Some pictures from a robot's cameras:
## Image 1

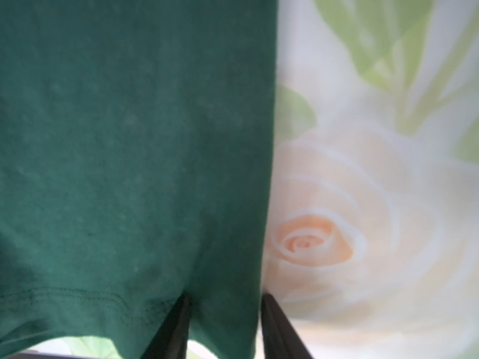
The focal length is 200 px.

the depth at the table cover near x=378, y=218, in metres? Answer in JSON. {"result_m": 0.078}
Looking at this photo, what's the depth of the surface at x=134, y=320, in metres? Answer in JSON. {"result_m": 0.094}
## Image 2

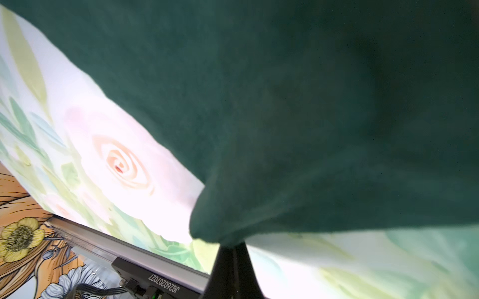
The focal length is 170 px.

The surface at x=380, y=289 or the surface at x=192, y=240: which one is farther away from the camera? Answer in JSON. {"result": "surface at x=192, y=240"}
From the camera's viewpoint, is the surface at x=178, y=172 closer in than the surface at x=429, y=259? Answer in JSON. {"result": false}
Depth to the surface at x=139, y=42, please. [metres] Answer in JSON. {"result_m": 0.062}
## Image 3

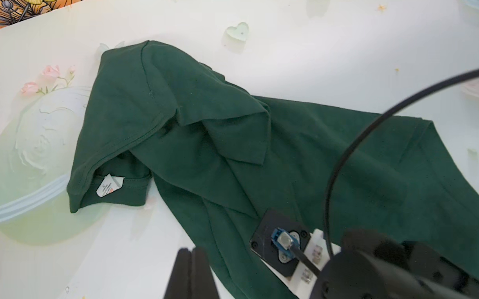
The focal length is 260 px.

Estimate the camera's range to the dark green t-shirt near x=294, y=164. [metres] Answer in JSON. {"result_m": 0.316}
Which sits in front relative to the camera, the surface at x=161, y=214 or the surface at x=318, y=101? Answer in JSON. {"result": "surface at x=161, y=214"}
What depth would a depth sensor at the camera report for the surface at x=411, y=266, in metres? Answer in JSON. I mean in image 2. {"result_m": 0.063}
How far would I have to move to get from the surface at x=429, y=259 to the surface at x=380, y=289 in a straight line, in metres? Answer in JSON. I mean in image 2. {"result_m": 0.028}
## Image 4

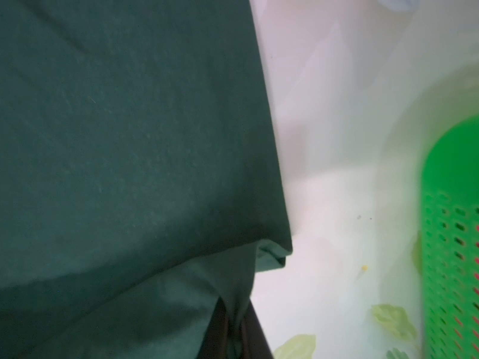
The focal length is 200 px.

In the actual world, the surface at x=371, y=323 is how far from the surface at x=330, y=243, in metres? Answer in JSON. {"result_m": 0.075}
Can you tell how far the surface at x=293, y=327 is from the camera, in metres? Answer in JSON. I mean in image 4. {"result_m": 0.170}
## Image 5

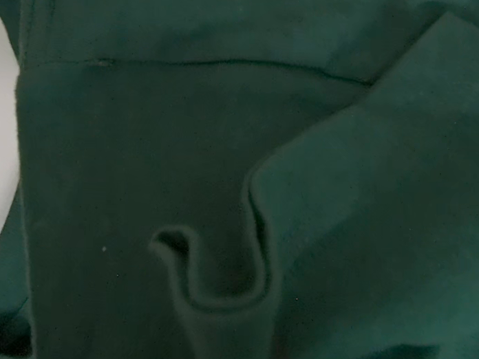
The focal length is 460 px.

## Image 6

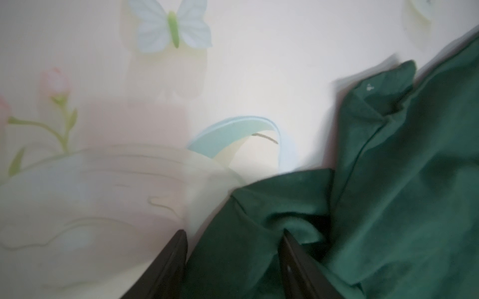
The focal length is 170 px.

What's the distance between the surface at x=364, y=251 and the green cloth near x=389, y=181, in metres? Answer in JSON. {"result_m": 0.041}
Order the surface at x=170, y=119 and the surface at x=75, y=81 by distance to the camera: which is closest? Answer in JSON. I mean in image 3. {"result": "surface at x=170, y=119"}
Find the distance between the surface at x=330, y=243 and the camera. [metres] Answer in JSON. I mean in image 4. {"result_m": 0.155}
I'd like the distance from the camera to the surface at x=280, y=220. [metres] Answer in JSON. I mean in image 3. {"result_m": 0.208}
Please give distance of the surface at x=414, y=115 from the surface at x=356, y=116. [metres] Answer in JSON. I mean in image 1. {"result_m": 0.017}
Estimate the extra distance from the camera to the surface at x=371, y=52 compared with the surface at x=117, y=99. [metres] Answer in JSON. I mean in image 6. {"result_m": 0.041}
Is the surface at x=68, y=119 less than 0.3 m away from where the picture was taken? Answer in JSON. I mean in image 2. {"result": true}
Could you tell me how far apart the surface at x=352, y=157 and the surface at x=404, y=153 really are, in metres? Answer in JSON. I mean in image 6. {"result_m": 0.029}
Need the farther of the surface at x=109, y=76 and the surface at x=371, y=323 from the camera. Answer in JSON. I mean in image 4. {"result": "surface at x=371, y=323"}
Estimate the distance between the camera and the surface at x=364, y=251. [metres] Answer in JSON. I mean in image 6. {"result_m": 0.098}
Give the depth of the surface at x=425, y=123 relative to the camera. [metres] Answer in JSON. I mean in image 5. {"result_m": 0.163}
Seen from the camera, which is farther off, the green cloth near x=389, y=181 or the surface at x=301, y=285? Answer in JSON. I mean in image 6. {"result": "green cloth near x=389, y=181"}
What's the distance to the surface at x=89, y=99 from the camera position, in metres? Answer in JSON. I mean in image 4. {"result_m": 0.140}
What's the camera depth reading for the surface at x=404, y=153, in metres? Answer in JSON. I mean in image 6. {"result_m": 0.104}
